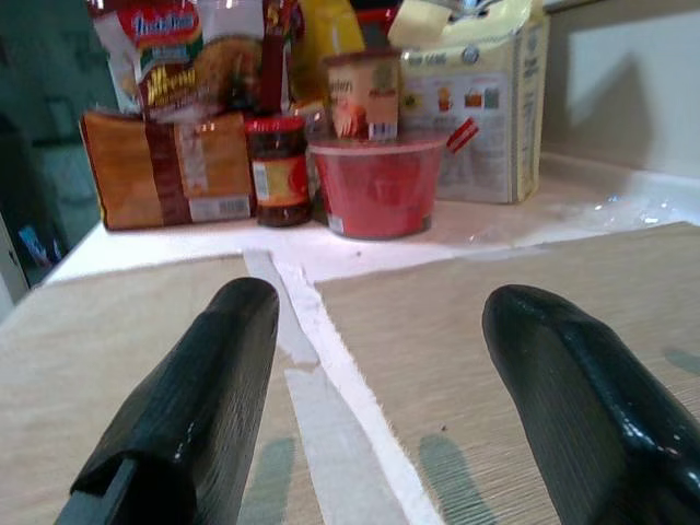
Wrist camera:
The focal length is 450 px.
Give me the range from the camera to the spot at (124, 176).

The camera is 0.475 metres from the spot at (124, 176).

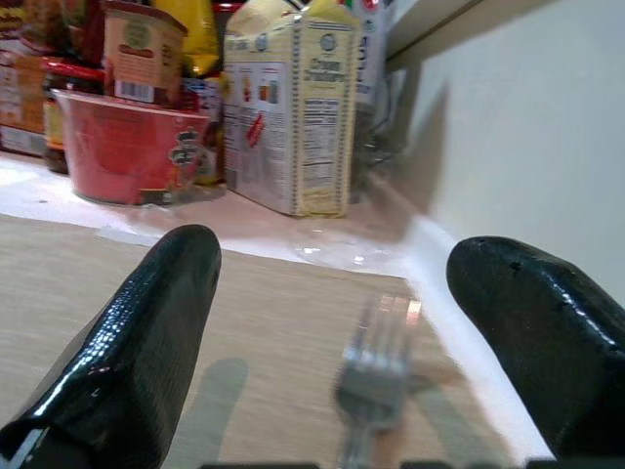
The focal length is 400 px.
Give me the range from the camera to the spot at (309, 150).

The camera is 0.379 metres from the spot at (309, 150).

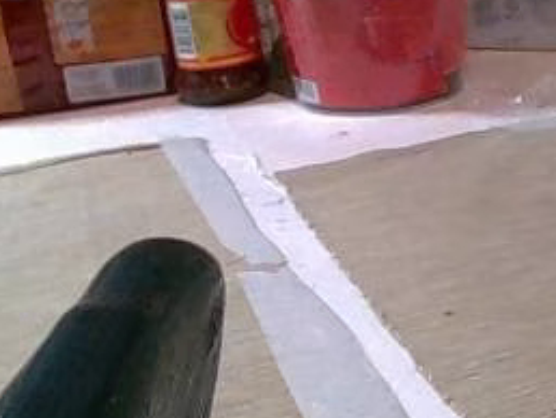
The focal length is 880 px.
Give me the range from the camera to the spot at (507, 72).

The camera is 0.560 metres from the spot at (507, 72).

